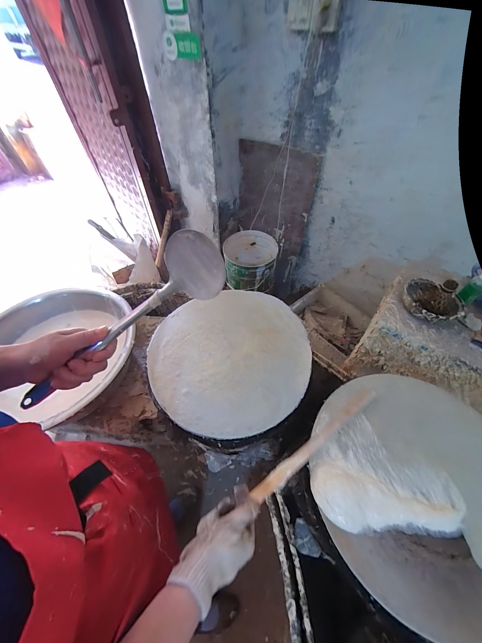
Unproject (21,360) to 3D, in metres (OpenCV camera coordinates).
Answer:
(-0.257, 0.046, 0.282)

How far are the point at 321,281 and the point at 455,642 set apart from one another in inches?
56.84

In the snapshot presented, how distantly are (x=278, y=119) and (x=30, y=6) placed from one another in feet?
4.246

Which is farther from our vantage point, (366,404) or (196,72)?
(196,72)

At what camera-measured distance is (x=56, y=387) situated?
0.312 m

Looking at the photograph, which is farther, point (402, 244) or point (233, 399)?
point (402, 244)

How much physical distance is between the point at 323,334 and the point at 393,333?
2.281 feet

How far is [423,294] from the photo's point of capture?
70.3 centimetres

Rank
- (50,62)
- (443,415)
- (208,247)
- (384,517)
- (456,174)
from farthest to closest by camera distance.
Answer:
1. (50,62)
2. (456,174)
3. (443,415)
4. (384,517)
5. (208,247)

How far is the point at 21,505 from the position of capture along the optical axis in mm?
192

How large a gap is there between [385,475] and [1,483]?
51.7 cm

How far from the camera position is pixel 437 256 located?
106.6 centimetres

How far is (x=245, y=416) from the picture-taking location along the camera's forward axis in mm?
496

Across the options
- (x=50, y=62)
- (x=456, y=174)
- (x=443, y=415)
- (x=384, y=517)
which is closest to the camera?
(x=384, y=517)

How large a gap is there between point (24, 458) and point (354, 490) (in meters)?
0.455

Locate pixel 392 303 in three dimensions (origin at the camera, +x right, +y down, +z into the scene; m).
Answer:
(0.436, -0.052, 0.694)

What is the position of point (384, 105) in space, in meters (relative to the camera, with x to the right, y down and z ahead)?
(0.507, -0.761, 0.851)

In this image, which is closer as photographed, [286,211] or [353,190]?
[353,190]

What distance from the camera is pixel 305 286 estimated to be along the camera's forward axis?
171.1cm

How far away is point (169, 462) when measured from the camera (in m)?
1.238

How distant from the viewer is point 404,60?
29.40 inches

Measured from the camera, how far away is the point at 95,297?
860 millimetres

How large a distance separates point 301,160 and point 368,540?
136.0 cm
